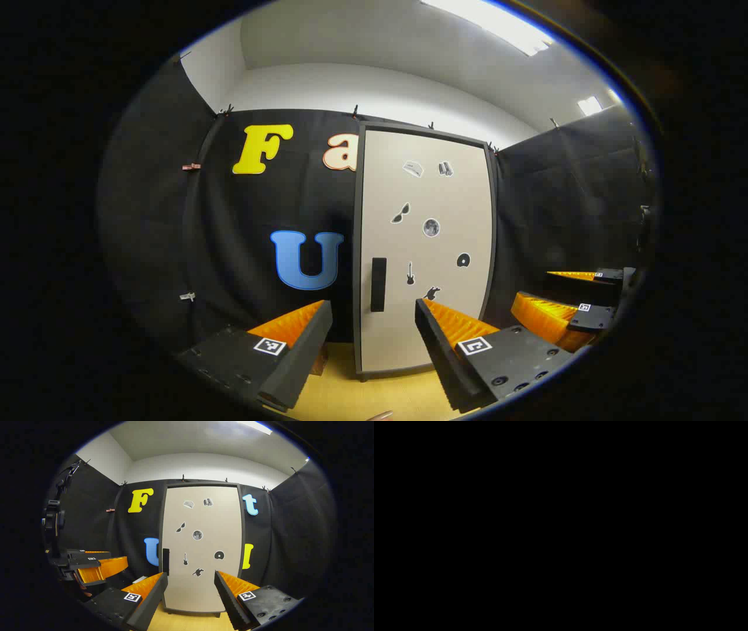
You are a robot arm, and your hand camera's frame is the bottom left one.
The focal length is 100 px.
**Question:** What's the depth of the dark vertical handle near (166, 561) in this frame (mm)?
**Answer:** 397 mm

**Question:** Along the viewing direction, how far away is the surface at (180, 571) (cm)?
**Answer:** 39.9 cm

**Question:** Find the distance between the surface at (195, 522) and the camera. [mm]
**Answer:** 429 mm

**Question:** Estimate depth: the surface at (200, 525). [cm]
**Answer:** 42.3 cm

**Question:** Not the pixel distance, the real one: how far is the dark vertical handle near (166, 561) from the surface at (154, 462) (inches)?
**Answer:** 73.8 in

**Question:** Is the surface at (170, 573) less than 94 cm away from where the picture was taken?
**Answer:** Yes

